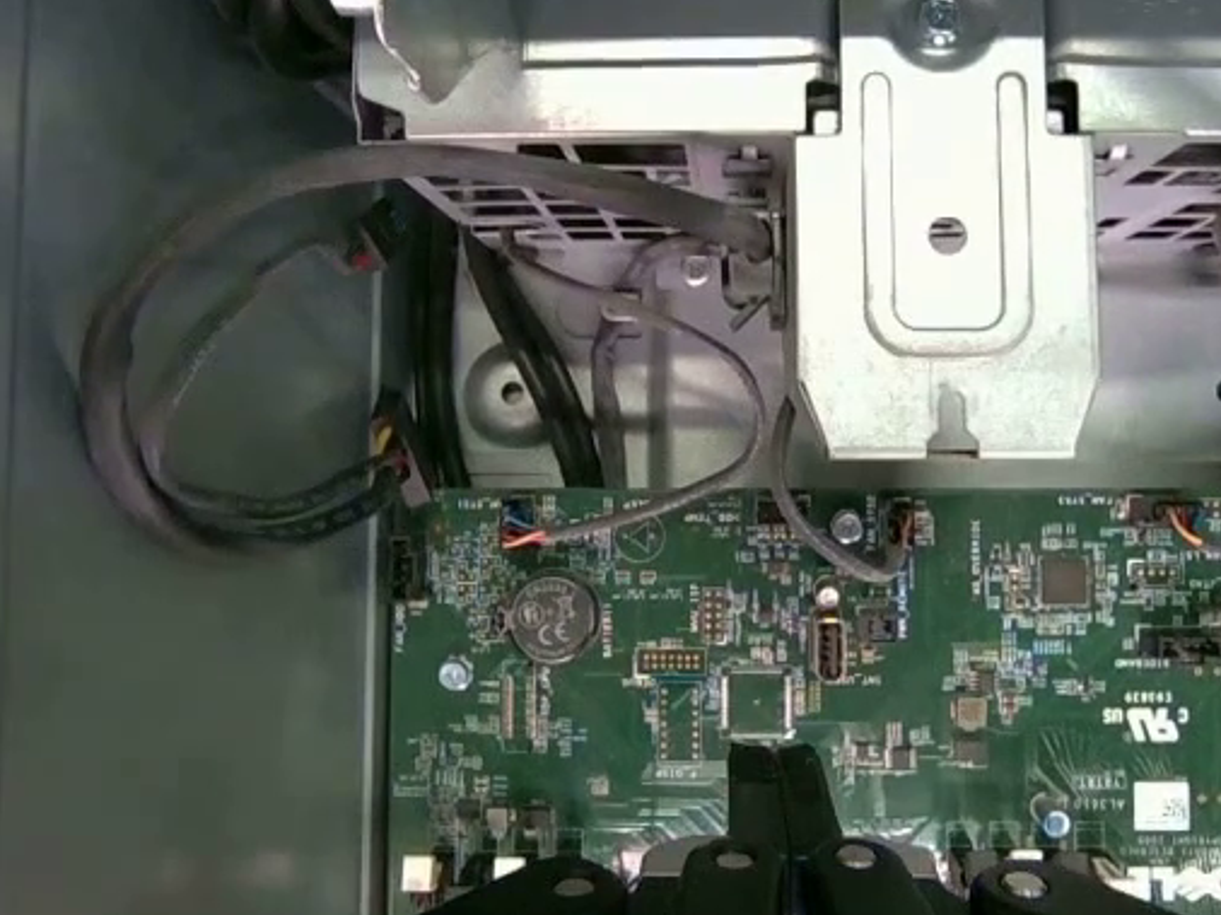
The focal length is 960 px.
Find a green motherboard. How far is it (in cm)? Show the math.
Pixel: (1065, 684)
Edges: (935, 850), (948, 493)
Size in the image = sqrt((948 - 935)^2 + (850 - 493)^2) = 357 px
True size ≈ 8.5 cm
Depth = focal length * true size / size in the image = 960 * 8.5 / 357 = 22.9 cm
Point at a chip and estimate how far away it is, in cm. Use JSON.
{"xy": [1065, 575], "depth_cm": 22.9}
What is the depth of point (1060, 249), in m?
0.152
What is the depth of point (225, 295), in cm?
14.3
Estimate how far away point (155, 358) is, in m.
0.131
